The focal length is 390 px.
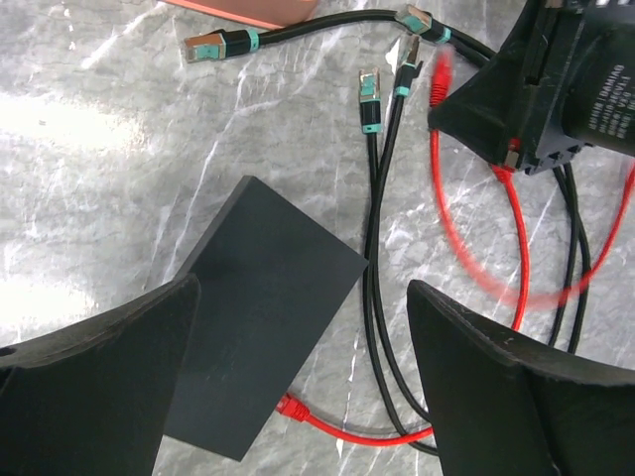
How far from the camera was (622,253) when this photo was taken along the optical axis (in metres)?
0.430

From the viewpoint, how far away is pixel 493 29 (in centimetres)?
30.9

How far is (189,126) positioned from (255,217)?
0.068 m

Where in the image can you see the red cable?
[369, 440]

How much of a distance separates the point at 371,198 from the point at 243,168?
94 mm

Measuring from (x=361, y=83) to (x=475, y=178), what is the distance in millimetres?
132

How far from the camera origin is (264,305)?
24.2 cm

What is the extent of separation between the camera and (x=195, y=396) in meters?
0.234

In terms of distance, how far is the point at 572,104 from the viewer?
18.9cm

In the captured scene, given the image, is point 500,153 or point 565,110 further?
point 500,153

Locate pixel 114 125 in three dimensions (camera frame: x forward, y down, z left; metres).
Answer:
(0.216, -0.065, 0.113)

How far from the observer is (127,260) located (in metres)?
0.230

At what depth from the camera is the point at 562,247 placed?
0.386 metres

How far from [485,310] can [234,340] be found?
0.238 m

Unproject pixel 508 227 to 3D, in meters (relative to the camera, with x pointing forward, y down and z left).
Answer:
(0.351, -0.012, -0.175)

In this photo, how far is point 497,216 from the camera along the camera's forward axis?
1.127ft

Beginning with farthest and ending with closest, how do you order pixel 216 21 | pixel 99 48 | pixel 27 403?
pixel 216 21 → pixel 99 48 → pixel 27 403

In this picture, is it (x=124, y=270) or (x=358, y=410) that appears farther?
(x=358, y=410)
